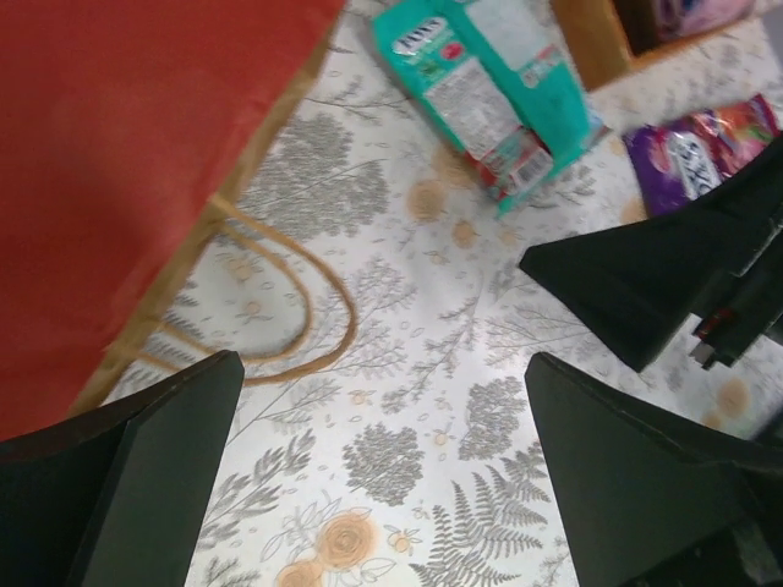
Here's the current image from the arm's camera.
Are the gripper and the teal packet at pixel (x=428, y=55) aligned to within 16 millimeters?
No.
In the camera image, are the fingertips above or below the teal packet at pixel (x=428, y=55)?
Below.
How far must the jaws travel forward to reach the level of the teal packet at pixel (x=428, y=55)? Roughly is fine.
About 267 millimeters.
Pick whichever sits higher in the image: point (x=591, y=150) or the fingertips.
Point (x=591, y=150).
